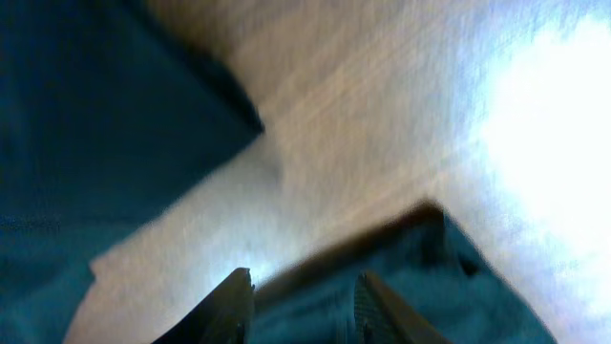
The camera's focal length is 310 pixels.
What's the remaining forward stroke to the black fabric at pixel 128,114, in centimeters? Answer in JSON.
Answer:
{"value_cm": 5.4}
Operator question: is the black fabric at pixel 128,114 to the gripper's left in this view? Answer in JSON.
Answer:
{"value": true}
